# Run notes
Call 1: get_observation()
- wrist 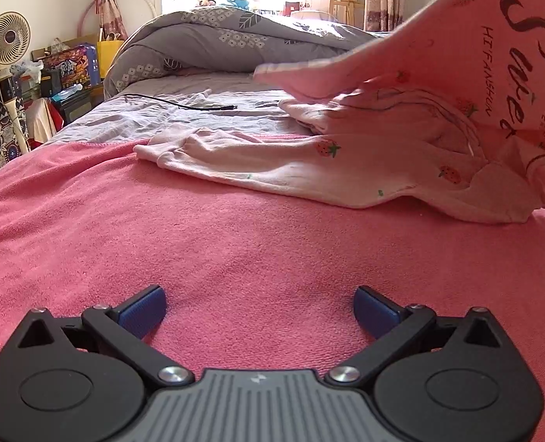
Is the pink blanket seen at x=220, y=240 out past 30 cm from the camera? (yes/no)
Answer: No
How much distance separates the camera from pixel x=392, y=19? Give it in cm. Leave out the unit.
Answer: 163.0
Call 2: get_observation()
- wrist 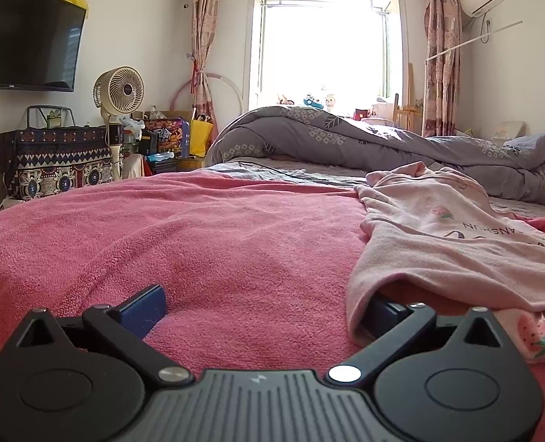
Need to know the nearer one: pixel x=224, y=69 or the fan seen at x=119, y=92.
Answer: fan seen at x=119, y=92
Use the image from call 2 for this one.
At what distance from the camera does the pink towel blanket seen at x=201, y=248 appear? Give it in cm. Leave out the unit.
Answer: 19.4
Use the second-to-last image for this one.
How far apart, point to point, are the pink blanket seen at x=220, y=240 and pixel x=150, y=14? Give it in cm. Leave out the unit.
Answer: 237.9
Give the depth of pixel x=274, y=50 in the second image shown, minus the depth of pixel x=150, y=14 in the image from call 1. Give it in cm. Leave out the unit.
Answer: 122.8
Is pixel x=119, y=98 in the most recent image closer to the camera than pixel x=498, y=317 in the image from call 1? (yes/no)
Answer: No
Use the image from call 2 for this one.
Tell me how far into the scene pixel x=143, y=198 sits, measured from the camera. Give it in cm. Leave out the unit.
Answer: 29.8
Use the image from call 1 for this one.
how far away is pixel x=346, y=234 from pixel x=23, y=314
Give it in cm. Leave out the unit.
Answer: 20.6
